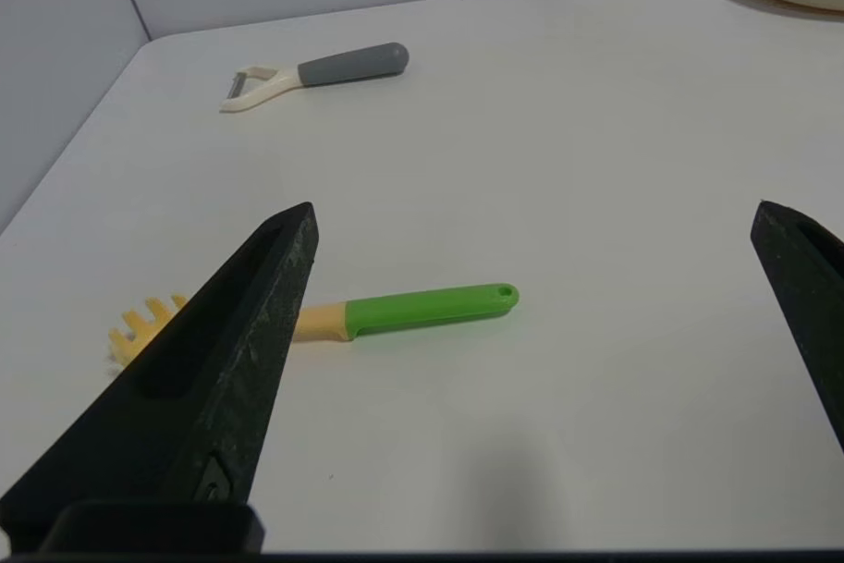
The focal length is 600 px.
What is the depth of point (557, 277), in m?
0.29
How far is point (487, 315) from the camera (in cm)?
27.5
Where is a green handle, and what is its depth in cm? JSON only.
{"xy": [434, 307], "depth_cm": 26.3}
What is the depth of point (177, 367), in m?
0.08
